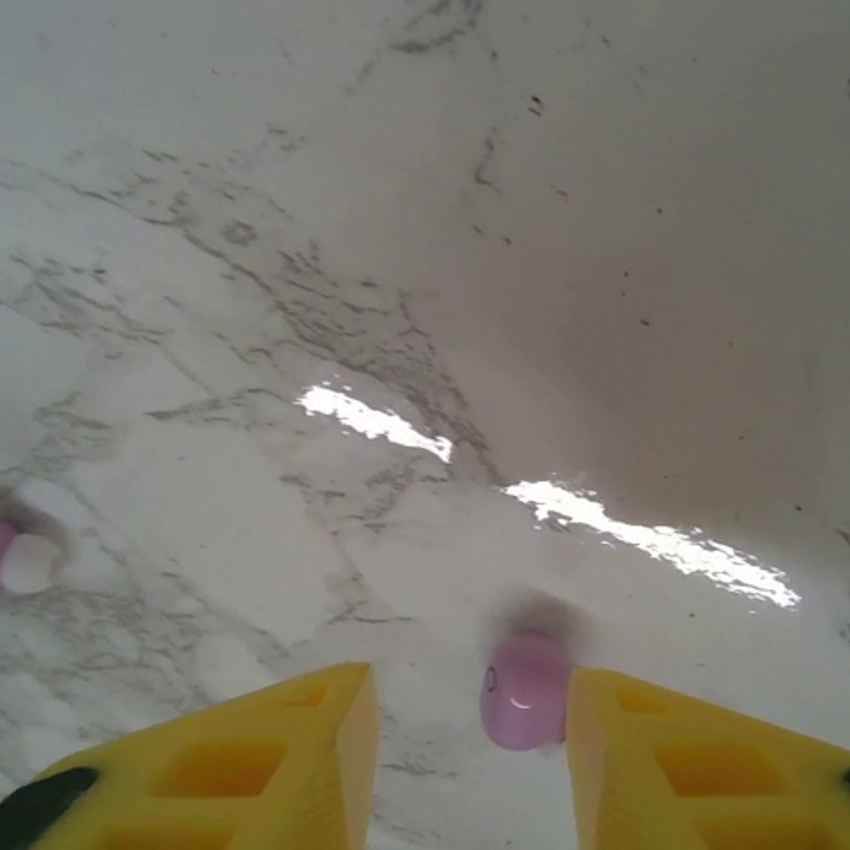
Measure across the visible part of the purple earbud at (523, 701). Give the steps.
Actual size ≈ 2.0 cm
Edges: (520, 749), (530, 629)
Size in the image = √((530 − 520)² + (749 − 629)²) = 120 px
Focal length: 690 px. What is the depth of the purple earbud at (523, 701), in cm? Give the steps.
Distance from the camera = focal length × actual size / size in the image = 690 × 2.0 / 120 = 11.5 cm
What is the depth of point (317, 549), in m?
0.132
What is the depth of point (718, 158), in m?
0.088
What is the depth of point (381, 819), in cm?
15.8
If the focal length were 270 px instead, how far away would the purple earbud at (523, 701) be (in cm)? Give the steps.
Distance from the camera = focal length × actual size / size in the image = 270 × 2.0 / 120 = 4.5 cm
